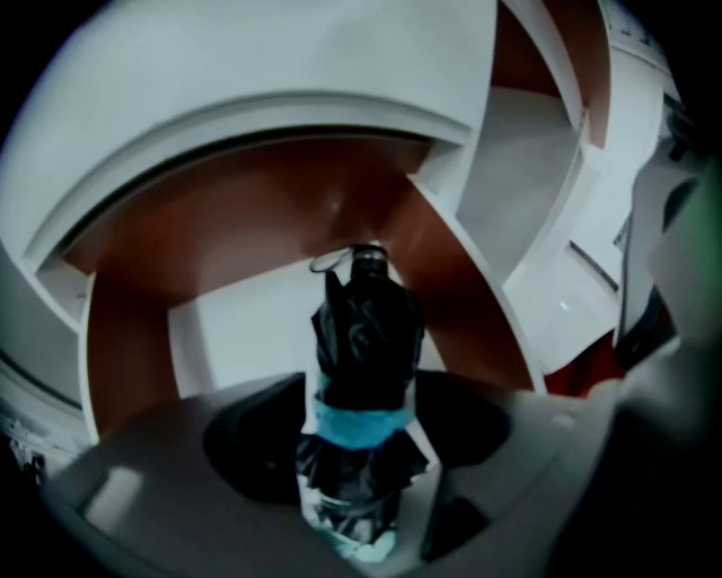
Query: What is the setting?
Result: It looks like a white storage unit with reddish-brown compartments.
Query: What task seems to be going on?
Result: handling a black wrapped item
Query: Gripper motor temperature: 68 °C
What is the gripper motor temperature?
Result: 68 °C
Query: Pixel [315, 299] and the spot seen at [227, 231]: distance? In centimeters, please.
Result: 9.8 cm
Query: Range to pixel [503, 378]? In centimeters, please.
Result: 10.2 cm
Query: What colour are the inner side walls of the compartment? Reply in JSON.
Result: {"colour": "reddish-brown"}
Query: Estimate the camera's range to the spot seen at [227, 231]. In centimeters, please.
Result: 10.4 cm
